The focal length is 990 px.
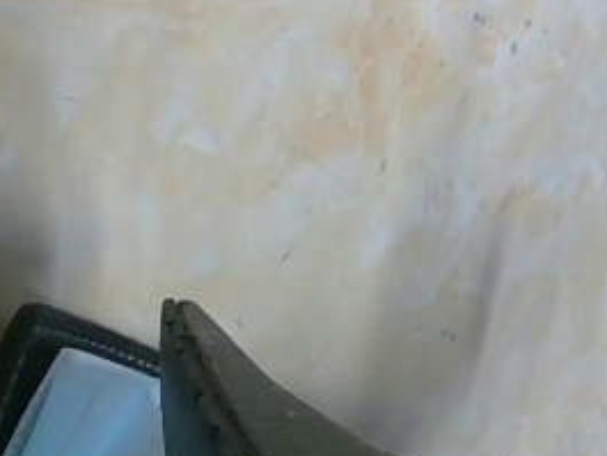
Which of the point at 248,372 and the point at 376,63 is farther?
the point at 376,63

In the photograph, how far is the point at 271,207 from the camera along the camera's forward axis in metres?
0.200

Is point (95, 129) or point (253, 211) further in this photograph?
point (253, 211)

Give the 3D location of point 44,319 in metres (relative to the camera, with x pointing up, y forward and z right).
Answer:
(-0.015, 0.154, -0.041)

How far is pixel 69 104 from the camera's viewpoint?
0.151m

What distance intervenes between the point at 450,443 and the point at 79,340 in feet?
0.532

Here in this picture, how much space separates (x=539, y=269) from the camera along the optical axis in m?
0.308

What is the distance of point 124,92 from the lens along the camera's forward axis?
0.160 metres

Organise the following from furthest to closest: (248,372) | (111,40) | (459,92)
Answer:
(459,92) → (111,40) → (248,372)

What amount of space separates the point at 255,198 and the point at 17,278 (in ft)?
0.188

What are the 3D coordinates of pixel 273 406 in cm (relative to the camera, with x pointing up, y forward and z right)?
(-1.8, 10.4, -0.3)

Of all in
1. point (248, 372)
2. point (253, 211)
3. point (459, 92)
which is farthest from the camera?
point (459, 92)

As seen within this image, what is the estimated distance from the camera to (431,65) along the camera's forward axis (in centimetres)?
23.2

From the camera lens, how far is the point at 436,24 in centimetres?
22.9

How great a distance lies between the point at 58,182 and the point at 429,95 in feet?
0.350

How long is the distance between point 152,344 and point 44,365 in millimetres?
33

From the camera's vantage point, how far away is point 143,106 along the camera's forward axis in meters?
0.165

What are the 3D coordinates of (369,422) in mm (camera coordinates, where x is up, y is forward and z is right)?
(-48, 257, 15)

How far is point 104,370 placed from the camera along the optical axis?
0.161m

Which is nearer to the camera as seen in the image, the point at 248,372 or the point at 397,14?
the point at 248,372

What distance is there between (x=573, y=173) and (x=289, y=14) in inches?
5.69

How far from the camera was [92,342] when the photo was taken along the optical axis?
0.160m
